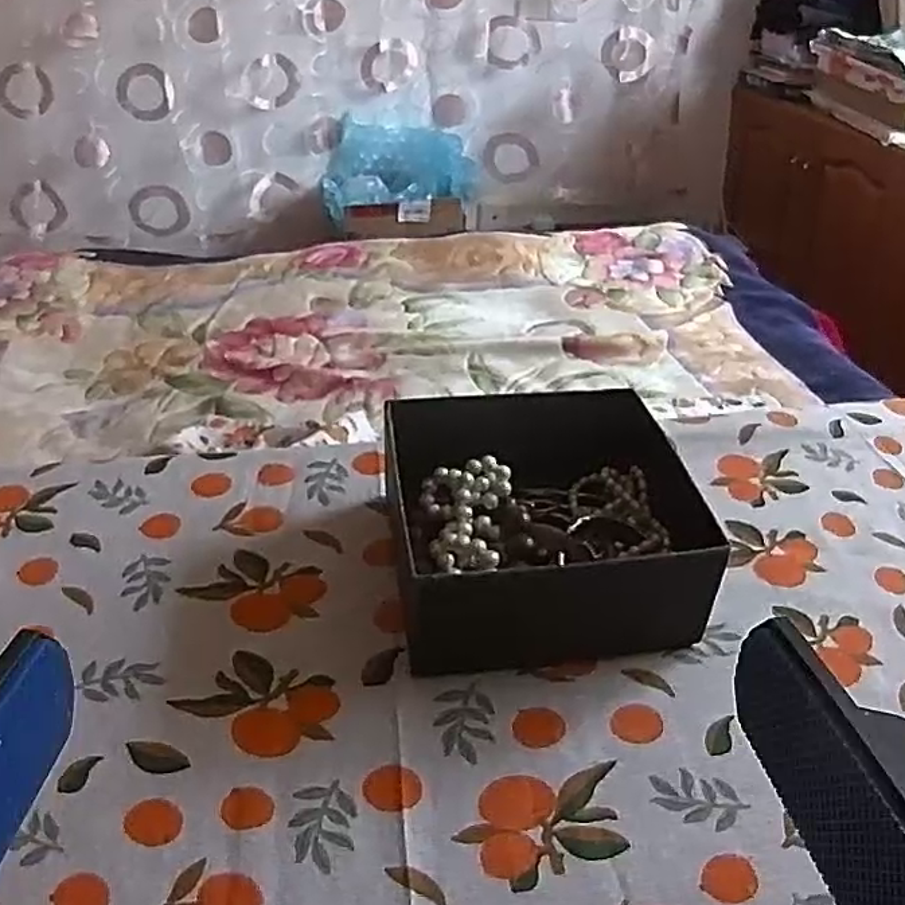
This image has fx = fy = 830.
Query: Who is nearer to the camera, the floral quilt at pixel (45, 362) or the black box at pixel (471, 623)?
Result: The black box.
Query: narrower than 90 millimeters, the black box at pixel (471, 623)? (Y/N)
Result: N.
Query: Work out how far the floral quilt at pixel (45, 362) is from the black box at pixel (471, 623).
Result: 1010 millimeters.
